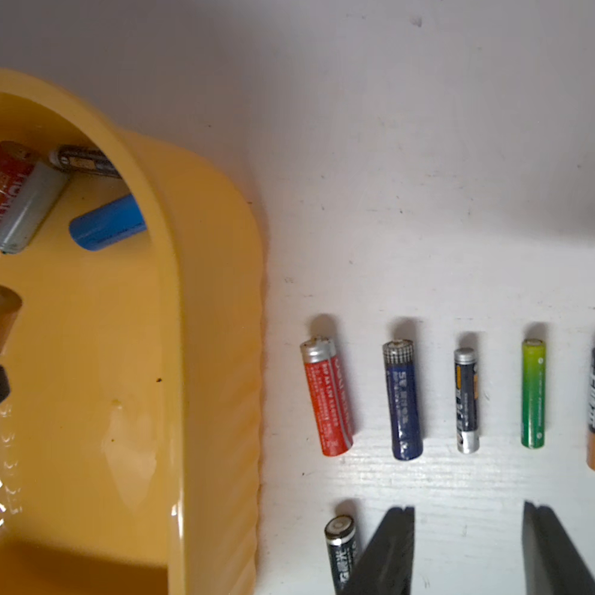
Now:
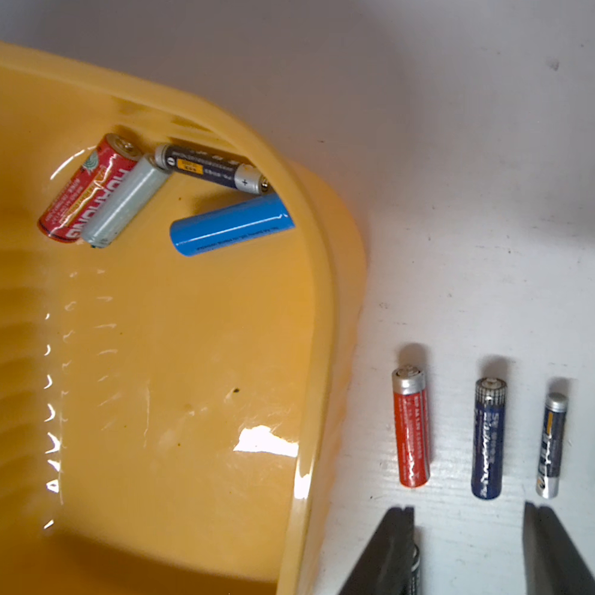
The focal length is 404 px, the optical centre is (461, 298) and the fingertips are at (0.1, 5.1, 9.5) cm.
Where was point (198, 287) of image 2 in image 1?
[106, 282]
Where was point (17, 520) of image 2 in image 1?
out of view
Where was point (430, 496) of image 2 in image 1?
[359, 466]
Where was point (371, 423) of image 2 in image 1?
[292, 400]
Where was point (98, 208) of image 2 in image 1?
[4, 214]
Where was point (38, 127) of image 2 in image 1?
out of view
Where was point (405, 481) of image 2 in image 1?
[326, 451]
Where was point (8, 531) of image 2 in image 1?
out of view
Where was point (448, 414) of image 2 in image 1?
[365, 381]
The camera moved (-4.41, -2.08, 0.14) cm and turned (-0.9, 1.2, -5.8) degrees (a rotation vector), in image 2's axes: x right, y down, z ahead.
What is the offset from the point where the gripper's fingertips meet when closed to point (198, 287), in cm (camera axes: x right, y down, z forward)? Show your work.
Match in image 1: (106, 282)
Lens distortion: small
With the camera's turn undone = (106, 282) rotated by (0.9, -1.2, 5.8) degrees = (94, 238)
Disparity in x = 94 - 198 = -104 px
Pixels from centre = 94 - 461 = -367 px
Depth = (focal length * move right - pixels from centre * move ahead) / disparity = (404 * (-4.41) - (-367) * 0.14) / (-104) = (-1781.64 - (-51.38)) / (-104) = -1730.26 / (-104) = 16.6 cm
Right of the camera = (x - centre x) * depth / focal length = (198 - 461) * 16.6 / 404 = -10.8 cm
Down from the camera = (y - centre y) * depth / focal length = (287 - 298) * 16.6 / 404 = -0.5 cm
Offset = (right, down, depth) - fingertips = (-10.8, -0.5, 16.6) - (0.1, 5.1, 9.5) = (-10.9, -5.6, 7.1) cm
Between the fingers? no
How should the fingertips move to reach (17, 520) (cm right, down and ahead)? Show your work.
Match in image 1: out of view, so can't triangulate
Estimated depth ≈ 19.0 cm
Right of the camera ≈ -21.0 cm
Down from the camera ≈ 9.8 cm
Offset = (right, down, depth) - fingertips = (-21.0, 9.8, 19.0) - (0.1, 5.1, 9.5) = (-21.1, 4.7, 9.5) cm
Between the fingers? no
